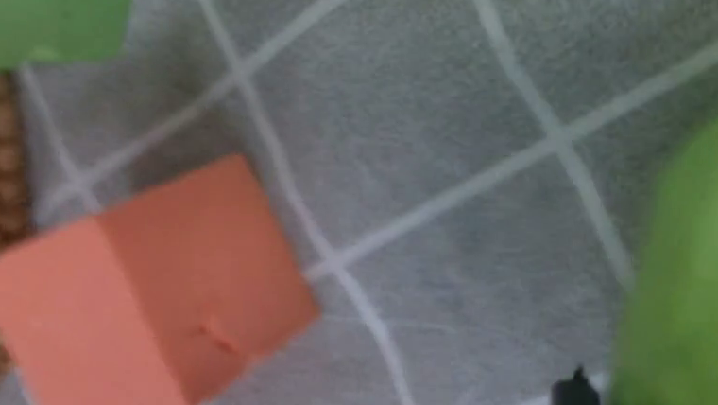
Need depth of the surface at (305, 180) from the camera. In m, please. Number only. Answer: 0.156
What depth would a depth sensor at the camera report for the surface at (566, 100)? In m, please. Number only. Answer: 0.130
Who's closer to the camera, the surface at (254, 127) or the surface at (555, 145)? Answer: surface at (555, 145)
